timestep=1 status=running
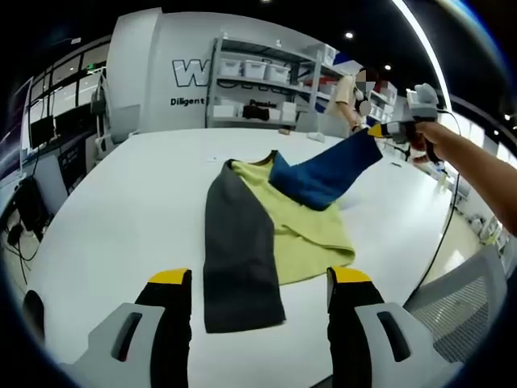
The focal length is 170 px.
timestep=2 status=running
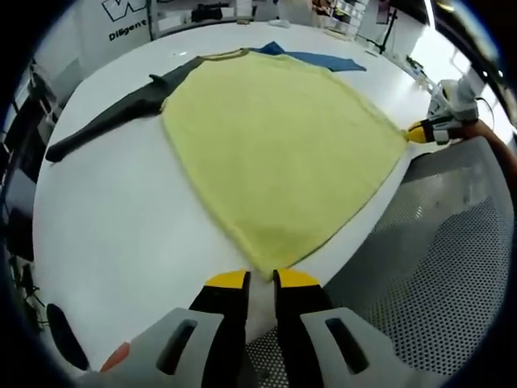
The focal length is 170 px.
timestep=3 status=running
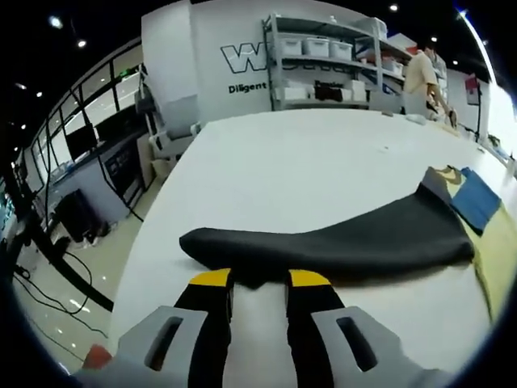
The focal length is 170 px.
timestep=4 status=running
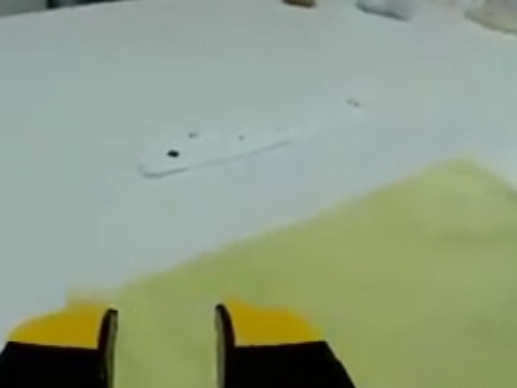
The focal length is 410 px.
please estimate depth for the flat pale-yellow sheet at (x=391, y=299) 229mm
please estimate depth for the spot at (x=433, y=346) 203mm
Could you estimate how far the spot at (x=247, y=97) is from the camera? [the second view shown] 213mm
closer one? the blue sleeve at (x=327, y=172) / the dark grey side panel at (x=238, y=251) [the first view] the dark grey side panel
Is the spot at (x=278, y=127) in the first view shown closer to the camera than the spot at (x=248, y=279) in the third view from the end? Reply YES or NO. NO
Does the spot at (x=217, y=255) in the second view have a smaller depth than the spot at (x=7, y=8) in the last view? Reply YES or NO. YES
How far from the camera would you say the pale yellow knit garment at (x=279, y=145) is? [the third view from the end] 180mm
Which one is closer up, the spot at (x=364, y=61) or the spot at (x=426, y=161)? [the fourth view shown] the spot at (x=426, y=161)
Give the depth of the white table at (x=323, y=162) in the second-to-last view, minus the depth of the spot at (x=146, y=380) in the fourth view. 111mm
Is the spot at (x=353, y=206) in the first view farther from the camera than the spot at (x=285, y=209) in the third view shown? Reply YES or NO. YES
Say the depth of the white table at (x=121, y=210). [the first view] 258mm
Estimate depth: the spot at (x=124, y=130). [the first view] 1511mm
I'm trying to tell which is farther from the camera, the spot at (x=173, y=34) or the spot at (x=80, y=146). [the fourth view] the spot at (x=173, y=34)
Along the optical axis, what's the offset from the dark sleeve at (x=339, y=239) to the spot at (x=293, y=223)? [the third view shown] 37mm
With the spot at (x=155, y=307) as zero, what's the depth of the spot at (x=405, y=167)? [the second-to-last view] 142mm
